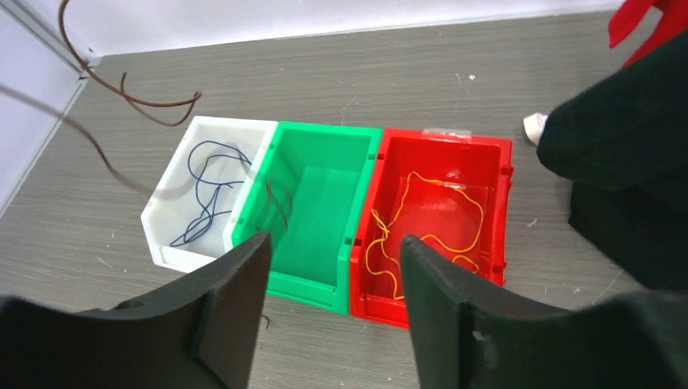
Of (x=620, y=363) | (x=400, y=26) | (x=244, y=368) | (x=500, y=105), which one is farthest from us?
(x=400, y=26)

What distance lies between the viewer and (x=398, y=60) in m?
0.501

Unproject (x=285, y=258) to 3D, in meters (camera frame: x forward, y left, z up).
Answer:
(0.401, 0.062, -0.069)

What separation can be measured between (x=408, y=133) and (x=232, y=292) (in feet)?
0.925

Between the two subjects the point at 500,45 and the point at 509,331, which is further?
the point at 500,45

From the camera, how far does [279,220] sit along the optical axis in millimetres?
407

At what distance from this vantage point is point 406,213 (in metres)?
0.387

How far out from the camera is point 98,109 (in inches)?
24.85

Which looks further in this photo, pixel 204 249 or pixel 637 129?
pixel 204 249

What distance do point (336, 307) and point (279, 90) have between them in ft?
1.146

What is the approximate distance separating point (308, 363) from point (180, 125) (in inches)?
16.31

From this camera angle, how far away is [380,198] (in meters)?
0.338

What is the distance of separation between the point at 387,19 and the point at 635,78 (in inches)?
17.67

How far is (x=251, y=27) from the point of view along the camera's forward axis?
0.604m

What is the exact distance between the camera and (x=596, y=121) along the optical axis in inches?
6.60

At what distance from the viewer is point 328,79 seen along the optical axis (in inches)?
20.43

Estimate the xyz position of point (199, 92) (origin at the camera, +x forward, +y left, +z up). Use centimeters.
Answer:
(58.0, 23.3, 17.6)

